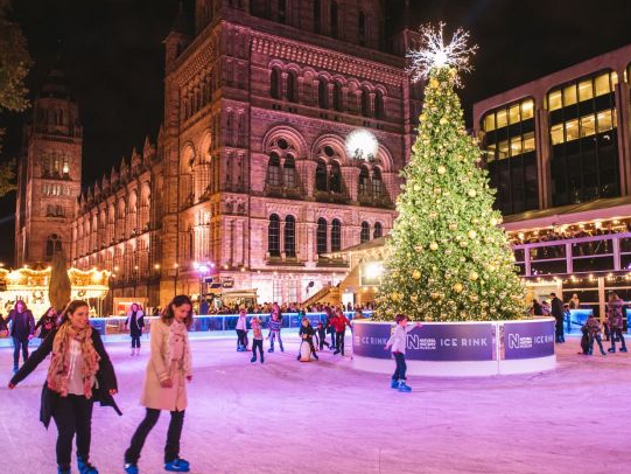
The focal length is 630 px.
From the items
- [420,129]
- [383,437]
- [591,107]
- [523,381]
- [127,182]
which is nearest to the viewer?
[383,437]

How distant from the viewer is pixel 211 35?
4833cm

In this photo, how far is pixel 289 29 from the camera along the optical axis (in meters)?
48.6

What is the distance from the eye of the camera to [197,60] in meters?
51.4

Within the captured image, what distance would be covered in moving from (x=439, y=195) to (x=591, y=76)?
2955 centimetres

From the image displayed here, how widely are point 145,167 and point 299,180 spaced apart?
23.4 meters

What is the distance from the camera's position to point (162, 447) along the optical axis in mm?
7107

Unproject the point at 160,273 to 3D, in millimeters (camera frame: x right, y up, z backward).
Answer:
(-13661, -3231, -56100)

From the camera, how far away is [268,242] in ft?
156

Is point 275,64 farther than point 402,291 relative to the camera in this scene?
Yes

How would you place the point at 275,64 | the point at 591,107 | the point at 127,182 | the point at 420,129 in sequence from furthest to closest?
1. the point at 127,182
2. the point at 275,64
3. the point at 591,107
4. the point at 420,129

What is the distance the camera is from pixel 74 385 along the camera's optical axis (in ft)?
18.8

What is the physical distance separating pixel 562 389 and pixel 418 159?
605 cm

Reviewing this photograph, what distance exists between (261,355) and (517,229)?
19.6 meters

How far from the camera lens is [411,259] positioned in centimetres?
1437

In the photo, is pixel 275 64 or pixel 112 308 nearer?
pixel 275 64

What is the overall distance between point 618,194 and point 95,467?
3609 centimetres

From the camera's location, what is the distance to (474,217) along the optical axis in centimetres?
1417

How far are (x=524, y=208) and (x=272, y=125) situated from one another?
1949 centimetres

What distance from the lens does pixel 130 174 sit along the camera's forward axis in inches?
2807

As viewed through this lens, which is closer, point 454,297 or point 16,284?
point 454,297

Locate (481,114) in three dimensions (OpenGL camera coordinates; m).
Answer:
(12.43, 9.15, -46.88)

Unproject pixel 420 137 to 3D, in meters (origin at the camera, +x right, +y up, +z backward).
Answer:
(2.47, 2.35, -14.74)
